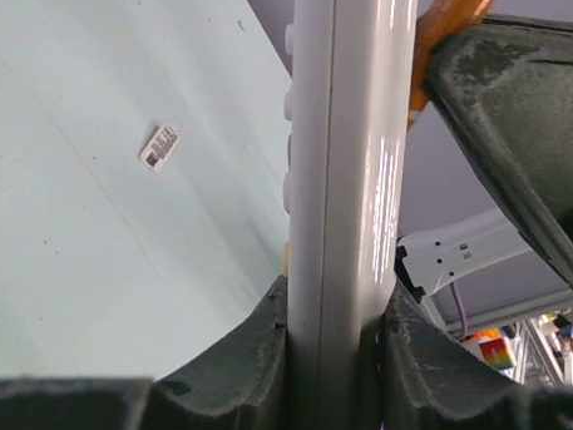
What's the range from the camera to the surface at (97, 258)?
18.5 inches
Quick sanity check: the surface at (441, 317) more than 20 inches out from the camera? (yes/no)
Yes
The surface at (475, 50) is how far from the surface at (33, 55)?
19.2 inches
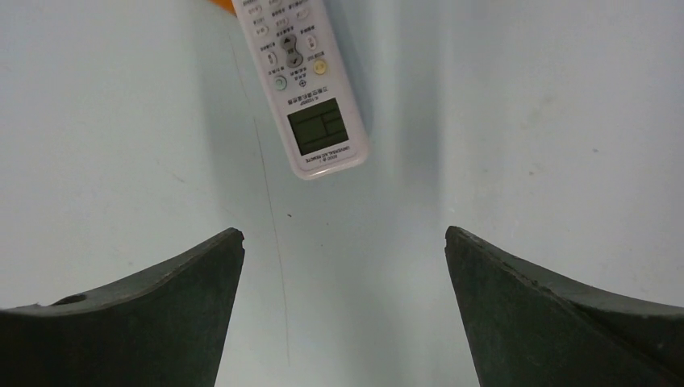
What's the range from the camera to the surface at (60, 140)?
10.2 inches
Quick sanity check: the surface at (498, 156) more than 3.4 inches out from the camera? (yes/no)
Yes
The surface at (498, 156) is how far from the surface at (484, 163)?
0.4 inches
